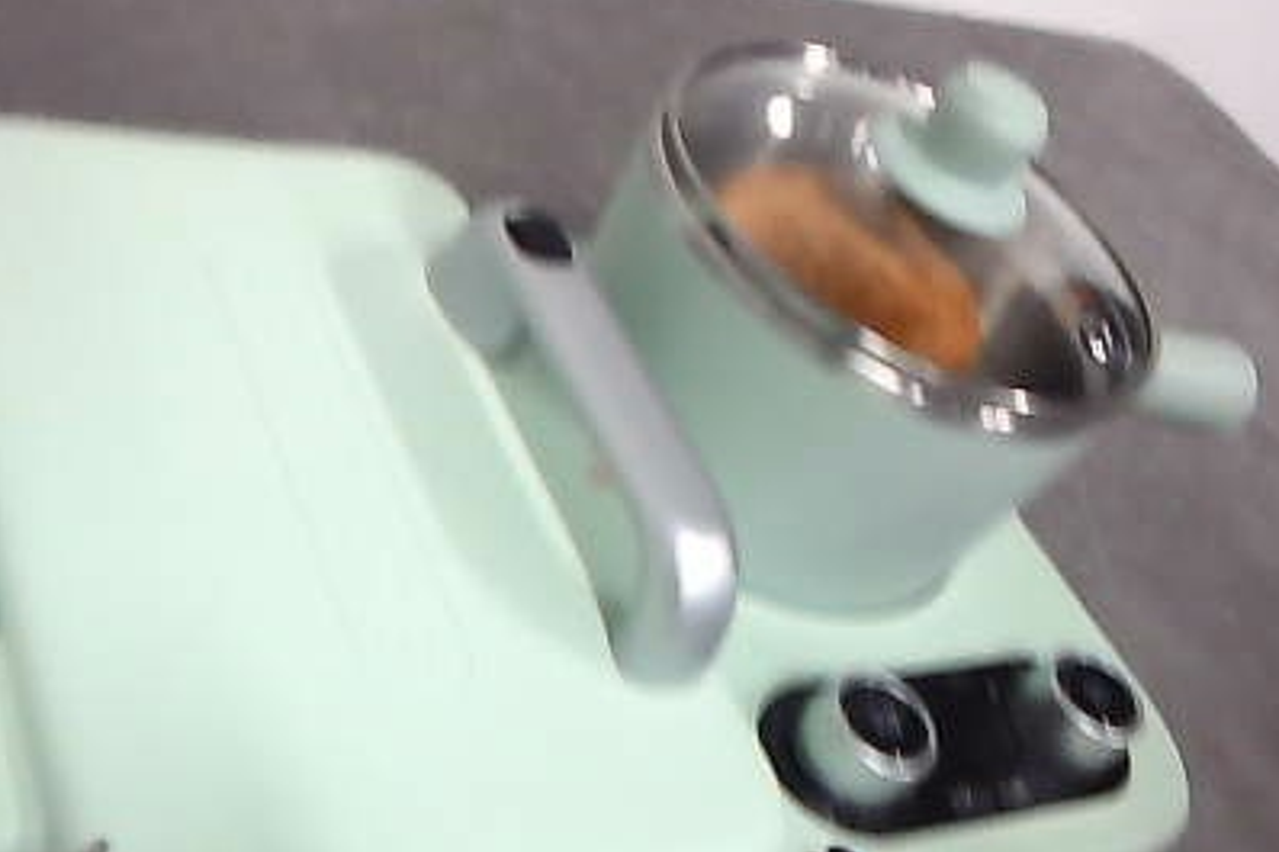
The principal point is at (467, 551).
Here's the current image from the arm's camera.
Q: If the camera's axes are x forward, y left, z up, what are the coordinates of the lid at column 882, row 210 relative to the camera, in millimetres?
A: [409, -116, 95]
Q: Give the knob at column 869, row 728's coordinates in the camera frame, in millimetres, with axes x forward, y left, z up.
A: [382, -105, -46]
